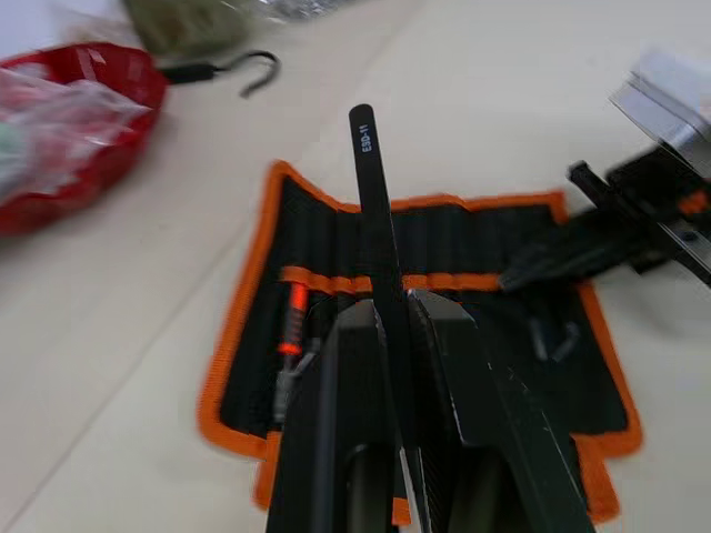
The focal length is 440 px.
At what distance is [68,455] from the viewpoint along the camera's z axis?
8.56 inches

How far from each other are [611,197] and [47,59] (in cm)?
45.3

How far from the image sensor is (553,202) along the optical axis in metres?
0.271

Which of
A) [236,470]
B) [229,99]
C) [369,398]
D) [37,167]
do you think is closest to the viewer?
[369,398]

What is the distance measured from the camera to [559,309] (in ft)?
0.755

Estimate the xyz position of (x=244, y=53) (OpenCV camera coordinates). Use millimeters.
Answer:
(-112, -214, 439)

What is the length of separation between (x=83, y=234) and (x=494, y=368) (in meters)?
0.330

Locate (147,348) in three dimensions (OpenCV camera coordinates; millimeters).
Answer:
(-117, 46, 245)

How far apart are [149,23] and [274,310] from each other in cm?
33.2

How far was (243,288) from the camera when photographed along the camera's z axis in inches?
10.06

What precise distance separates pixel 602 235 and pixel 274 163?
213 mm

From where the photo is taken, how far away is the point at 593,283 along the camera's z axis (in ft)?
0.759

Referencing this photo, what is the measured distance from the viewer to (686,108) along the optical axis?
17.1 centimetres

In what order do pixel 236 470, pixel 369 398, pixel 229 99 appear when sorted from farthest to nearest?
pixel 229 99, pixel 236 470, pixel 369 398

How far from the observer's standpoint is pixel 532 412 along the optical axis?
0.060 m

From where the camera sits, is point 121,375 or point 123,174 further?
point 123,174

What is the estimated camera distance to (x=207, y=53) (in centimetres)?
42.2

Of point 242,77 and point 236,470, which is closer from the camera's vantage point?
point 236,470

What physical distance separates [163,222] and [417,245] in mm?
177

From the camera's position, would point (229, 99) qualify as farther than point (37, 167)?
Yes

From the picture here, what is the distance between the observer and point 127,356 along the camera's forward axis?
24.4 cm

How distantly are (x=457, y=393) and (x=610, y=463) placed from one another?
0.548 ft

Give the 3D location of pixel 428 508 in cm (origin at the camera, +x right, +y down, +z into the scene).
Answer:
(1.2, 4.1, 7.3)
